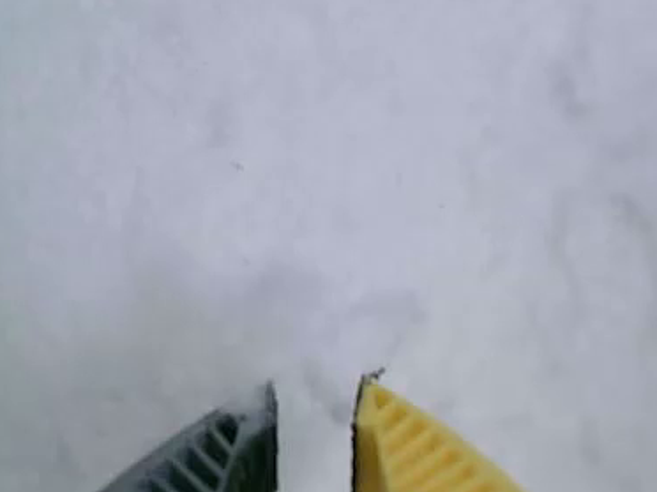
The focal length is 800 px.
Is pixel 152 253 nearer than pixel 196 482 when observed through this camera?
No

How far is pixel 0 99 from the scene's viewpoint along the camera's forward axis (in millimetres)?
170

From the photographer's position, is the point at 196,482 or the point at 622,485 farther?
the point at 622,485

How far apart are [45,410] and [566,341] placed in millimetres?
102

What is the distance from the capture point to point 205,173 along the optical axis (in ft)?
0.532

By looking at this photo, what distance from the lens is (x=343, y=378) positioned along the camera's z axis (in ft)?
0.499

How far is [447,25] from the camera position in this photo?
163mm

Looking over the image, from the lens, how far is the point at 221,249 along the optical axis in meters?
0.159

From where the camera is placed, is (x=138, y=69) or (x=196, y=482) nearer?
(x=196, y=482)

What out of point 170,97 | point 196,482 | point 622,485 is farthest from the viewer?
point 170,97

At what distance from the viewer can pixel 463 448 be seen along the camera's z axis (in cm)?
11.8

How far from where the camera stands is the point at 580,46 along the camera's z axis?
159 millimetres

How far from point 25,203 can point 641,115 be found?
124mm

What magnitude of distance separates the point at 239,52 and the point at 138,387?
0.234ft

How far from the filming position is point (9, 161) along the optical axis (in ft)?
0.549

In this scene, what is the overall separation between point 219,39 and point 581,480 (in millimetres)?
112

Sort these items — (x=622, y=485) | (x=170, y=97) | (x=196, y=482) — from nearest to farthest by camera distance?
1. (x=196, y=482)
2. (x=622, y=485)
3. (x=170, y=97)

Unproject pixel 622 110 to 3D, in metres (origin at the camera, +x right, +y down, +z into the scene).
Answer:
(0.057, -0.026, 0.156)

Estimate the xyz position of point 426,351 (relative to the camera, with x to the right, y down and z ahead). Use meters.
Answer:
(0.019, 0.020, 0.151)

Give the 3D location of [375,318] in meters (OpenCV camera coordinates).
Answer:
(0.009, 0.014, 0.154)

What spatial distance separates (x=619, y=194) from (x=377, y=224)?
46mm

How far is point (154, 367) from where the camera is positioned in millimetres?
156

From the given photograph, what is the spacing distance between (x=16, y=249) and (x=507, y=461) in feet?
0.348
